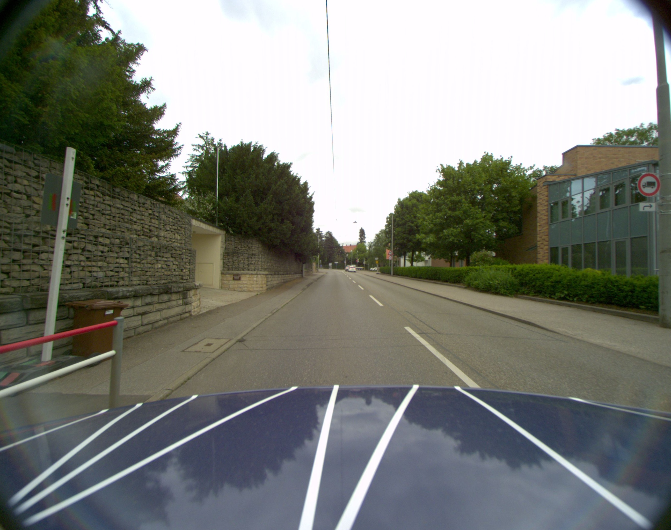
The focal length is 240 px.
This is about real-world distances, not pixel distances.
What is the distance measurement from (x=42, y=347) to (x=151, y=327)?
2.17 m

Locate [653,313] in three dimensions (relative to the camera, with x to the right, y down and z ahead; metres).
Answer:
(8.87, 1.27, 6.60)

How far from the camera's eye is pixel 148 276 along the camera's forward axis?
5.31 metres

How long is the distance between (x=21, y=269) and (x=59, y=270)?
0.41 metres

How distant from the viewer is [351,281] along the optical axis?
65.3 ft

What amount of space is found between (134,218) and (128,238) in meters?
0.49

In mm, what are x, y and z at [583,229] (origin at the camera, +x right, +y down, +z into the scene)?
(14006, -2165, 13353)

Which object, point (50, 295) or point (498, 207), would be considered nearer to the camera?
point (50, 295)

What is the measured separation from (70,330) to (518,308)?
1163 cm

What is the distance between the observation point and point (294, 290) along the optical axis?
15346 millimetres

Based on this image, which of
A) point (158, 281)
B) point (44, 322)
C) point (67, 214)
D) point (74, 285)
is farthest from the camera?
point (158, 281)

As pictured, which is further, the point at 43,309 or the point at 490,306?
the point at 490,306

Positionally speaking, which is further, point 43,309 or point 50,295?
point 50,295

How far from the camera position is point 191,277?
7.04 m

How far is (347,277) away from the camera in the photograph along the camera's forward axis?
26.4m

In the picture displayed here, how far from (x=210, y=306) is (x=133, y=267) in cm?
412

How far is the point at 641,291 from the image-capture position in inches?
262

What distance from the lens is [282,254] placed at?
1911cm

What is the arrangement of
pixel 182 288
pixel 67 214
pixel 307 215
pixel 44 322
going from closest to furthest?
pixel 44 322 < pixel 67 214 < pixel 182 288 < pixel 307 215

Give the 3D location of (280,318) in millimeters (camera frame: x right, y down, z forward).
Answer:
(-1827, 1637, 7629)

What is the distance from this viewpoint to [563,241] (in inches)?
575

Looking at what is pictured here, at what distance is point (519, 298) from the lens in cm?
1066

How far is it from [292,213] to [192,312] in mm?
9592
